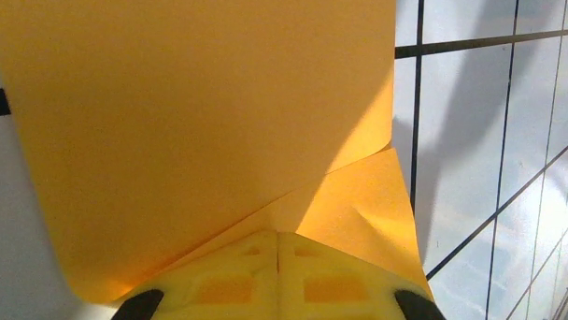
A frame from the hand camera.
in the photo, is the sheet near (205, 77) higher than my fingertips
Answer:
yes
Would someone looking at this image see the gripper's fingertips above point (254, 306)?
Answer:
yes
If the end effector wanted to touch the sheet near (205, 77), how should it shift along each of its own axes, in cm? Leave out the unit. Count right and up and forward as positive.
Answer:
[-1.4, 4.6, 0.2]
